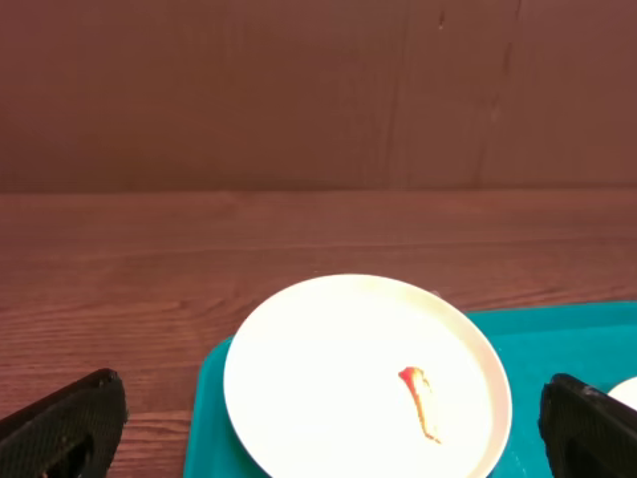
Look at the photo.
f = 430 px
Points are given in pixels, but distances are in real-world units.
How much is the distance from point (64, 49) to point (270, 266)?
35.3cm.
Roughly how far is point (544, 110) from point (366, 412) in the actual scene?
50.2cm.
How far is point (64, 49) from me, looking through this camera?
50.6cm.
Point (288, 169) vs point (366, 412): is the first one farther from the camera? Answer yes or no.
Yes.
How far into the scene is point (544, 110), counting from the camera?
58.2cm.
